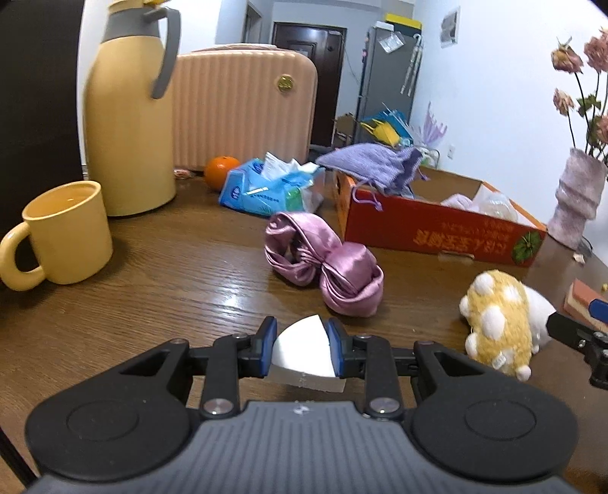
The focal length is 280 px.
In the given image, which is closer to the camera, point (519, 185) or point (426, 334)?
point (426, 334)

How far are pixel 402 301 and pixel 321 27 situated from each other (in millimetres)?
4847

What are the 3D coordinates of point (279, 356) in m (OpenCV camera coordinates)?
(-0.011, 0.050, 0.133)

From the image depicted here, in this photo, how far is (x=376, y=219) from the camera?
12.55 inches

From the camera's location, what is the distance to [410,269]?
1.017 ft

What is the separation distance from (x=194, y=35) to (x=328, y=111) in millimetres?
2743

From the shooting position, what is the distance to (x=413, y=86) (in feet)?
8.019

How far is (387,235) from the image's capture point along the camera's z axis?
0.332 meters

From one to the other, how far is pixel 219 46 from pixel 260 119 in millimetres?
202

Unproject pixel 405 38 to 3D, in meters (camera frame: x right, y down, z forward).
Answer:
(1.065, -2.232, 2.166)

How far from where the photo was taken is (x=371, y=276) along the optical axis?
0.734 feet

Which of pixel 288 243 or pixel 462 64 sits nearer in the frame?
pixel 288 243

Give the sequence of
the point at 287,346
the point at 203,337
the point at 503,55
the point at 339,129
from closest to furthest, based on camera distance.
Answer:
the point at 287,346
the point at 203,337
the point at 503,55
the point at 339,129

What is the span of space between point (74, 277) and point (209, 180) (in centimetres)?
26.5

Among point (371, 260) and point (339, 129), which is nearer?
point (371, 260)

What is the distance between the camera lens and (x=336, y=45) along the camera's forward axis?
361.0 centimetres

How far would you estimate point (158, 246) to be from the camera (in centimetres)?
29.3

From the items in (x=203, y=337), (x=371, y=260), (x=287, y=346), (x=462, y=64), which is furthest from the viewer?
(x=462, y=64)

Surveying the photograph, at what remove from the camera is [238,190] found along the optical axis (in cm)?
37.7

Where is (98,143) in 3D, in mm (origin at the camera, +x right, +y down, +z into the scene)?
(-264, -143, 278)

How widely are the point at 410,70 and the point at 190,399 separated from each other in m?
3.207

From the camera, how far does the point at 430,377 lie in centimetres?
7.4

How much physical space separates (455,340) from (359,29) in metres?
4.873
